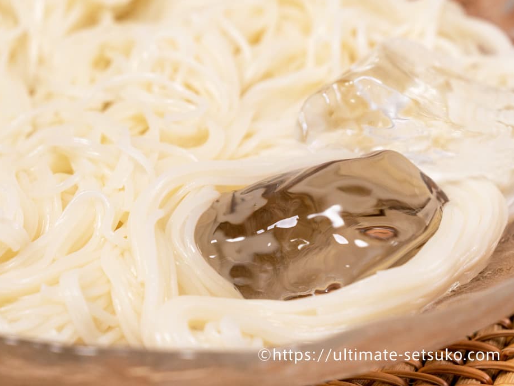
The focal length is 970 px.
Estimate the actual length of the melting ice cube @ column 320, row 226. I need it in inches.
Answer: 1.7in.
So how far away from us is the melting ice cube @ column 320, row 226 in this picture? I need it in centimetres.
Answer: 16.1cm.
